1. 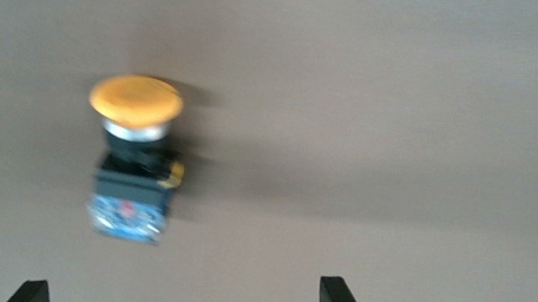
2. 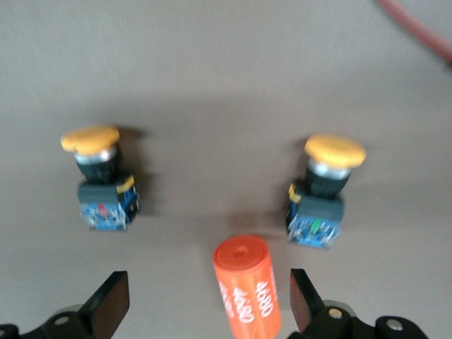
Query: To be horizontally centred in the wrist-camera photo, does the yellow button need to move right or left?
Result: Left
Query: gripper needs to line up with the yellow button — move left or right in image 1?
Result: Left
